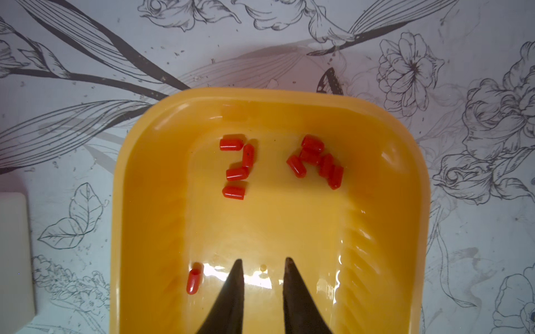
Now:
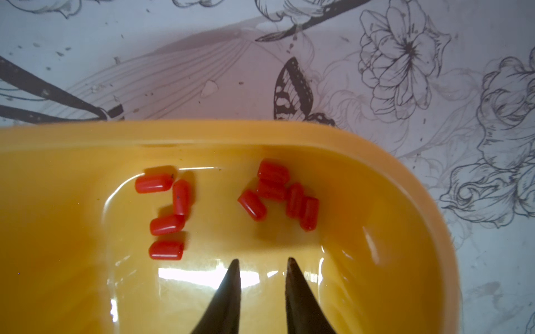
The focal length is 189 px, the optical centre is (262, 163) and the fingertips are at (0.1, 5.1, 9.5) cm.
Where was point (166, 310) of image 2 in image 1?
[228, 237]
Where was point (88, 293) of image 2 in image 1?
[178, 217]
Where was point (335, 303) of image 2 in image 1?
[350, 245]
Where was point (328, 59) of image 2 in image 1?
[356, 70]
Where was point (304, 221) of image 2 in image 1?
[331, 182]
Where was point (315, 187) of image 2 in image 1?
[341, 159]
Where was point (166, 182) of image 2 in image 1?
[240, 143]
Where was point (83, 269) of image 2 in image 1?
[177, 199]
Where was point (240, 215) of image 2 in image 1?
[287, 172]
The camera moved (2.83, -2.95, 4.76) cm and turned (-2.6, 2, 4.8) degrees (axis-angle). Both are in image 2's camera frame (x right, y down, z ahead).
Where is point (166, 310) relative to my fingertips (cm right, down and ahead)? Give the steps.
Same point in image 1: (228, 237)
Lens distortion: small
With the camera's turn undone = (228, 237) rotated by (2.6, -2, -4.8) degrees = (228, 231)
Disparity in y = 231 − 310 = -79 px
Pixels from centre = 231 − 163 = 68 px
Depth = (focal length × move down − pixels from centre × move ahead) ÷ disparity = (189 × (-2.95) − 68 × 4.76) ÷ (-79) = (-557.55 − 323.68) ÷ (-79) = -881.23 ÷ (-79) = 11.2 cm
Right of the camera ≈ -5.7 cm
Down from the camera ≈ 8.2 cm
From the fingertips = (right, down, depth) − fingertips = (-5.7, 8.2, 11.2) − (0.1, 5.1, 9.5) = (-5.8, 3.1, 1.7) cm
Between the fingers? no
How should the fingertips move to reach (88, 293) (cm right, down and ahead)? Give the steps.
Same point in image 1: (178, 217)
Lens distortion: small
With the camera's turn undone = (178, 217) rotated by (2.6, -2, -4.8) degrees = (176, 216)
Disparity in x = 176 − 88 = 88 px
Pixels from centre = 176 − 262 = -86 px
Depth = (focal length × move right − pixels from centre × move ahead) ÷ disparity = (189 × 2.83 − (-86) × 4.76) ÷ 88 = (534.87 − (-409.36)) ÷ 88 = 944.23 ÷ 88 = 10.7 cm
Right of the camera ≈ -9.9 cm
Down from the camera ≈ 6.9 cm
From the fingertips = (right, down, depth) − fingertips = (-9.9, 6.9, 10.7) − (0.1, 5.1, 9.5) = (-10.0, 1.8, 1.2) cm
Between the fingers? no
